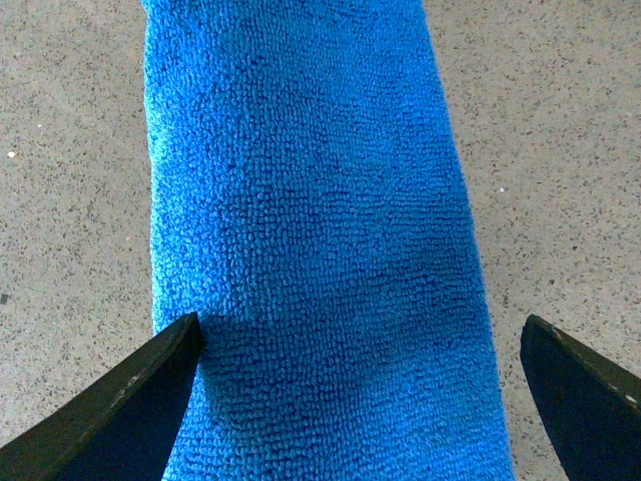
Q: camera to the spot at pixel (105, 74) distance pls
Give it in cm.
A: 30.8cm.
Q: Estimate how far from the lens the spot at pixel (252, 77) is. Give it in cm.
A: 10.7cm.
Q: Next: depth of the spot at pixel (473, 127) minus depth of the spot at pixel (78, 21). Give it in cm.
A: -5.8cm.
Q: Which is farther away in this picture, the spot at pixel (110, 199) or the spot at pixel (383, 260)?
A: The spot at pixel (110, 199).
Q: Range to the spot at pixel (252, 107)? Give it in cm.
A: 10.5cm.
